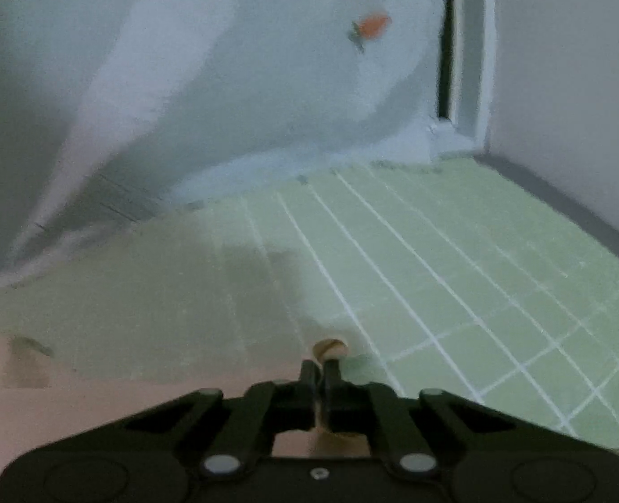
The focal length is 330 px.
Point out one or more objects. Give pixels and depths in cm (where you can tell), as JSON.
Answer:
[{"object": "pink garment", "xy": [91, 405], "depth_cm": 16.6}, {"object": "pale blue curtain", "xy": [226, 86], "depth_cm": 28.3}, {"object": "white wall", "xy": [585, 108]}]

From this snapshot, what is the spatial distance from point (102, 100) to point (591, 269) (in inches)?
18.96

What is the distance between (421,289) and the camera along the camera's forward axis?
22.9 cm

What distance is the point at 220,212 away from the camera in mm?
341

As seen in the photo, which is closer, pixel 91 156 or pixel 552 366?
pixel 552 366

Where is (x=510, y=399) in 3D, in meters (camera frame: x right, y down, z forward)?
(0.113, 0.081, 0.150)

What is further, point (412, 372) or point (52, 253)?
point (52, 253)

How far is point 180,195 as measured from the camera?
1.099ft

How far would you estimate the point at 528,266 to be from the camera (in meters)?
0.240

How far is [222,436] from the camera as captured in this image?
0.061 metres

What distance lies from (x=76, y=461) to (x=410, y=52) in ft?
1.377

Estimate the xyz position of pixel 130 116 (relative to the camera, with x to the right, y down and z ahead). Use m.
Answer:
(-0.168, -0.131, 0.266)

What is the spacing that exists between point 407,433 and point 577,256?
300 millimetres

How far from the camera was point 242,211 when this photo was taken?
0.338 meters

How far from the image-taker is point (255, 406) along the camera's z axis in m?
0.077

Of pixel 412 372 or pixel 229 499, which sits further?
pixel 412 372

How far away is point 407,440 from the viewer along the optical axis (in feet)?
0.190

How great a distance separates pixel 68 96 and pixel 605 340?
1.649ft
